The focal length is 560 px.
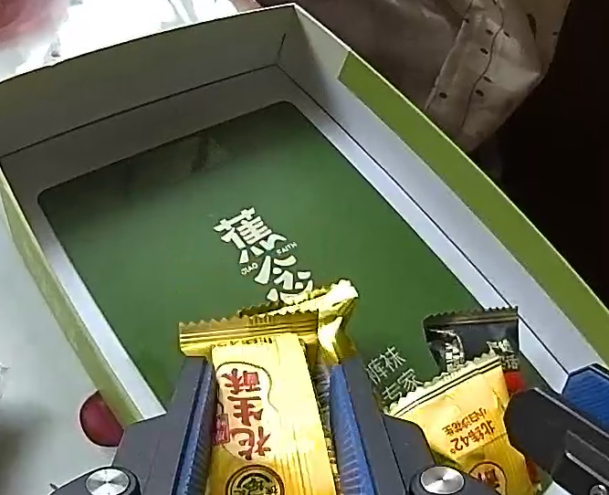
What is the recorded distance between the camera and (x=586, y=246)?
832 millimetres

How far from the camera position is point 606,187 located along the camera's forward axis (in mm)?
774

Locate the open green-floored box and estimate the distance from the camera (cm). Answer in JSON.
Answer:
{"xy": [126, 59], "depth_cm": 19.4}

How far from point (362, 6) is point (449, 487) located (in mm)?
505

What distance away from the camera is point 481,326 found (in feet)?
0.60

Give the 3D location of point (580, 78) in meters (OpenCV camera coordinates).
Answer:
(0.390, -0.232, 0.695)

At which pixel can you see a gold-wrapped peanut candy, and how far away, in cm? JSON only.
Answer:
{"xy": [272, 470], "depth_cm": 10.7}

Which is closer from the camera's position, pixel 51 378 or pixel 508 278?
pixel 51 378

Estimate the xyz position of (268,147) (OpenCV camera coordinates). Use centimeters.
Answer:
(-1.4, -4.0, 22.5)

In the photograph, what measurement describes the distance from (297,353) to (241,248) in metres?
0.08

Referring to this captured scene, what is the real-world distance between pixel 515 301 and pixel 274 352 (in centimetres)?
12.7

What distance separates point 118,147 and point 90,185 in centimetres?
2.1

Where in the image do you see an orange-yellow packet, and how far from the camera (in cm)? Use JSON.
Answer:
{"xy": [464, 425], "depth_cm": 15.0}

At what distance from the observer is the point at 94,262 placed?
0.570 ft

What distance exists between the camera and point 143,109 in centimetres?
21.6

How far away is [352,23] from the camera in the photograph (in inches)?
20.14

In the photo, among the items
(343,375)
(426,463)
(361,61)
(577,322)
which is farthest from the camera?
(361,61)

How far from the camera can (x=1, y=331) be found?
153 millimetres

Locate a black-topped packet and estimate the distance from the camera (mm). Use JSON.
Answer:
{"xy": [473, 342], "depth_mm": 178}

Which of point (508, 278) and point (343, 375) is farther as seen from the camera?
point (508, 278)

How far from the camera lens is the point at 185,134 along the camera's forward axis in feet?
0.71
